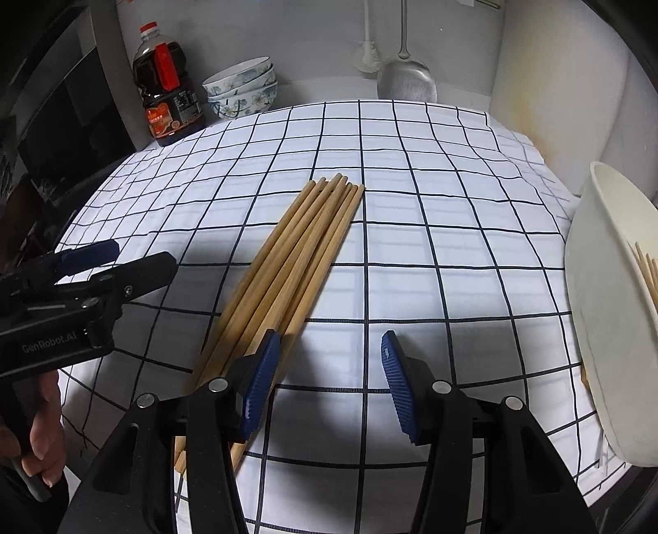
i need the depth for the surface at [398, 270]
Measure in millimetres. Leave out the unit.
158
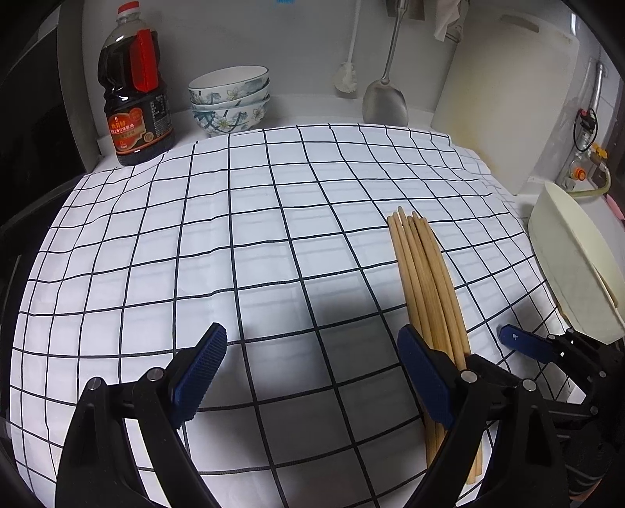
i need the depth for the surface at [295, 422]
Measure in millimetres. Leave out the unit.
113
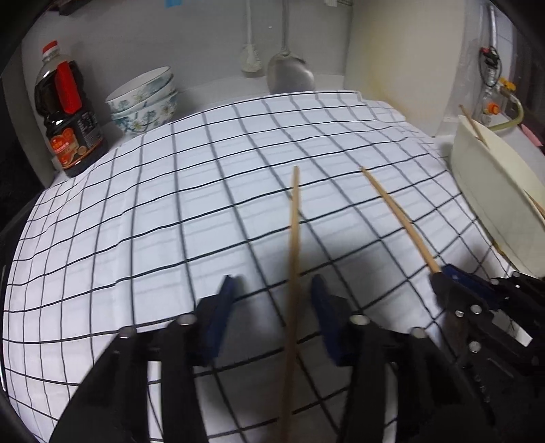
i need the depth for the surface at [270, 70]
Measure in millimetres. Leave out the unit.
294
